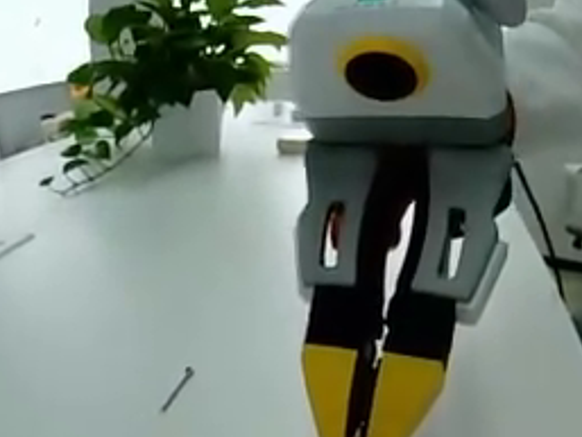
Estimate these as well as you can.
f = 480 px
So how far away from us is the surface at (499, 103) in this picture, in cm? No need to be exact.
15 centimeters
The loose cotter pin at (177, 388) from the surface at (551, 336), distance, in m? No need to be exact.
0.27 meters
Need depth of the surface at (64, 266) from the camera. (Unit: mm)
437 millimeters
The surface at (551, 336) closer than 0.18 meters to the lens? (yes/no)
no
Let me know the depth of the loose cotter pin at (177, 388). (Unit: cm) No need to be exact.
26 centimeters
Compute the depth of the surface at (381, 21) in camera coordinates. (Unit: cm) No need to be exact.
13 centimeters
